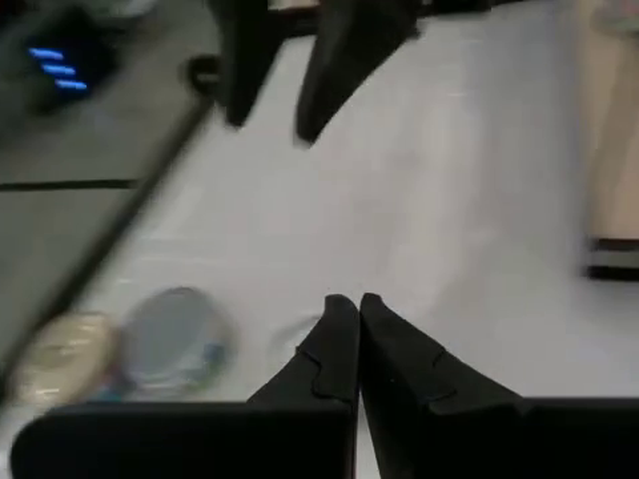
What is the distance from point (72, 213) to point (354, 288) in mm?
2356

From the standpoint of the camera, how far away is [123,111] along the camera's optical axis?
2967mm

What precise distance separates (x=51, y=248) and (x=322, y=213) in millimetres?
2162

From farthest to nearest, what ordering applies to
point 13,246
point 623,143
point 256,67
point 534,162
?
point 13,246 > point 534,162 > point 623,143 > point 256,67

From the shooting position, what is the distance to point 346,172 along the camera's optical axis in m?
0.46

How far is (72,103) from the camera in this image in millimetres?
3370

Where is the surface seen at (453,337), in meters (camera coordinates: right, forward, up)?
(0.094, 0.304, -0.069)

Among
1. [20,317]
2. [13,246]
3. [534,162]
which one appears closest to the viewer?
[534,162]

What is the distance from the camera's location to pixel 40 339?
1.211ft

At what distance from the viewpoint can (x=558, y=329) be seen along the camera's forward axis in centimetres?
28.5

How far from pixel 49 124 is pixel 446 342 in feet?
12.21

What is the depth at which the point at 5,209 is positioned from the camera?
8.351ft

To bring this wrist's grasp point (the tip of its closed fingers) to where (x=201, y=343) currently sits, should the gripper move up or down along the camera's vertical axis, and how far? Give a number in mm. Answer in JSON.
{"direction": "down", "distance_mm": 60}

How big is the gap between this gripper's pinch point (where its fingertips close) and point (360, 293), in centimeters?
24.5

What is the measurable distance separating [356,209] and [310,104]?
0.22 m

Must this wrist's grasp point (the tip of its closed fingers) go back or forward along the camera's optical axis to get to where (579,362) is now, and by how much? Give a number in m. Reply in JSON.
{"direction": "forward", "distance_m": 0.159}

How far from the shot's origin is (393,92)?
52.6cm

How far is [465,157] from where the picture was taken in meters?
0.42

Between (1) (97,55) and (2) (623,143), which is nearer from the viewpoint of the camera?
(2) (623,143)

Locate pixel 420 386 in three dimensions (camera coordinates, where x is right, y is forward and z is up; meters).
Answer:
(0.015, 0.062, -0.021)

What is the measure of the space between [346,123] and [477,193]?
0.640 ft

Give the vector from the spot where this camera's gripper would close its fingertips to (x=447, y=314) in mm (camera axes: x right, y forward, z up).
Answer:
(85, 207, -35)

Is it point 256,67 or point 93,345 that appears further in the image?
point 93,345

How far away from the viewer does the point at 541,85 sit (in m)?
0.45

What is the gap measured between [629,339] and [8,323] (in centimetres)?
222.5

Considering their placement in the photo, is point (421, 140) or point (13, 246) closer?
point (421, 140)

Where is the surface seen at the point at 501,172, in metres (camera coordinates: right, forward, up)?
(0.164, 0.391, 0.061)
